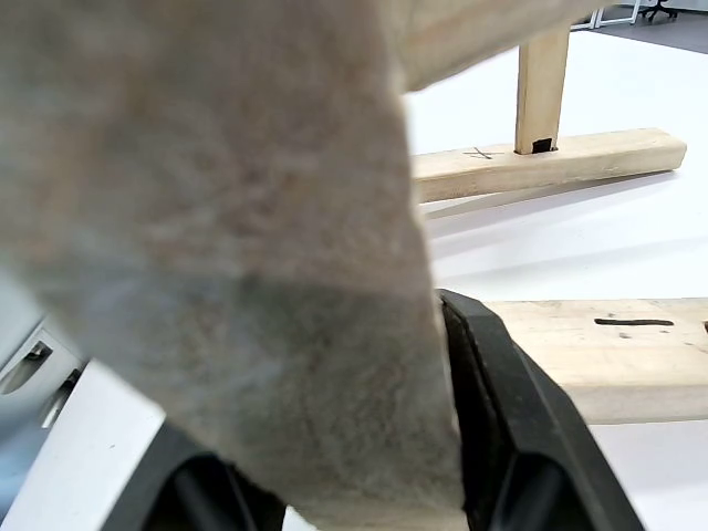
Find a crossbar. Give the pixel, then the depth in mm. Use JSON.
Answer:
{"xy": [543, 76], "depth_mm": 209}

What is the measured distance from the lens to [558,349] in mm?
105

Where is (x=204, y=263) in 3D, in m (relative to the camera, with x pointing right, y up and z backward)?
(-0.021, 0.002, -0.044)

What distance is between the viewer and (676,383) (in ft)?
0.315

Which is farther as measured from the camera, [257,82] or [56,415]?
[56,415]

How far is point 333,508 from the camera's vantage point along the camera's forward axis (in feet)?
0.204

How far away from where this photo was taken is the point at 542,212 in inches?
8.58

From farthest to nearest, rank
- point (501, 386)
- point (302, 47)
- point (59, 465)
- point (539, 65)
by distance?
point (539, 65) → point (59, 465) → point (501, 386) → point (302, 47)

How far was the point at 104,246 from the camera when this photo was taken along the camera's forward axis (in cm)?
4.0

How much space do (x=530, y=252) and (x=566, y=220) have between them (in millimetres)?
41

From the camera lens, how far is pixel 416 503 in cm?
6.2

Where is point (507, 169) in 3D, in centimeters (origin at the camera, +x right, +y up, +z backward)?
(9.4, 7.5, -22.7)

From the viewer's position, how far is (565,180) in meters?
0.232

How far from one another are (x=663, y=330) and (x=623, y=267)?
0.077 m

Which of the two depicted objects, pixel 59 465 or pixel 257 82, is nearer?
pixel 257 82

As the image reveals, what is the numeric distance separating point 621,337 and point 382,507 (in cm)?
9.3

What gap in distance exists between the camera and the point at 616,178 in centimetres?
23.3

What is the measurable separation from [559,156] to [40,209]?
10.21 inches
